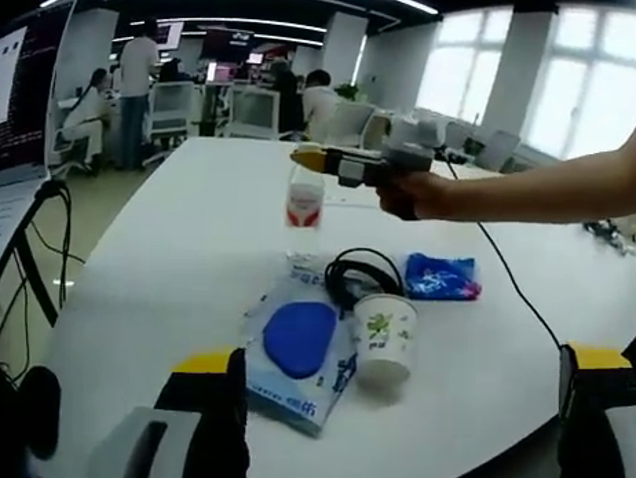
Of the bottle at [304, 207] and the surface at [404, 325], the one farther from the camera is the bottle at [304, 207].
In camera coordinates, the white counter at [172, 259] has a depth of 0.41 m.
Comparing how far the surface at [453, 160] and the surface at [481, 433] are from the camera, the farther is the surface at [453, 160].
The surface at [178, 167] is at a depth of 0.75 m.
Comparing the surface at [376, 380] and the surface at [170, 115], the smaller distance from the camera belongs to the surface at [376, 380].
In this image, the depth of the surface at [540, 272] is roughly 0.50 m.
